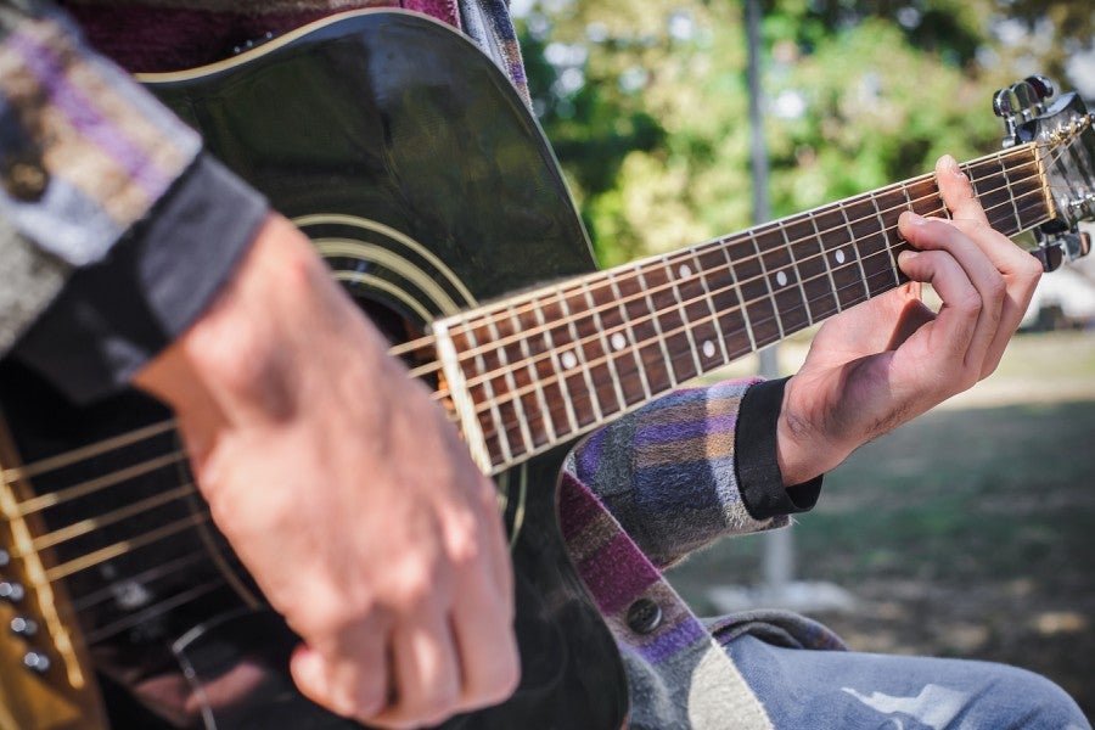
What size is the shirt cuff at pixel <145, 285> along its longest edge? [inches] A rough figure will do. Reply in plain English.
End to end, the shirt cuff at pixel <145, 285> spans about 5 in.
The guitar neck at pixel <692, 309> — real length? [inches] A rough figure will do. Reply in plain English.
Lengthwise, the guitar neck at pixel <692, 309> comes in at around 15 in.
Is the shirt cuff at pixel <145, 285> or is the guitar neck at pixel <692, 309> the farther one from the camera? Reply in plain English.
Looking at the shirt cuff at pixel <145, 285> and the guitar neck at pixel <692, 309>, the one further back is the guitar neck.
